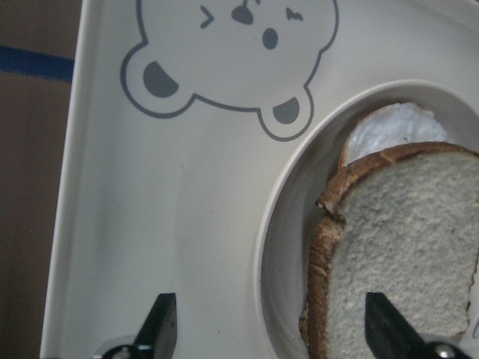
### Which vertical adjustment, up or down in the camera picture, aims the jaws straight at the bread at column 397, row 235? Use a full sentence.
In the camera picture, the jaws need to travel toward the bread at column 397, row 235 by going up.

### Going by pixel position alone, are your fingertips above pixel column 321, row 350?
Yes.

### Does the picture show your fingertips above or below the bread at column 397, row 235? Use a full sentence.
The fingertips appear below the bread at column 397, row 235 in the picture.

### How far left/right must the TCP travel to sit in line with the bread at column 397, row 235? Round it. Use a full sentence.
Lining my fingers up with the bread at column 397, row 235 takes a sideways move of 0.07 meters right.

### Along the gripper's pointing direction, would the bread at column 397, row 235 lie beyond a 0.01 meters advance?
Yes

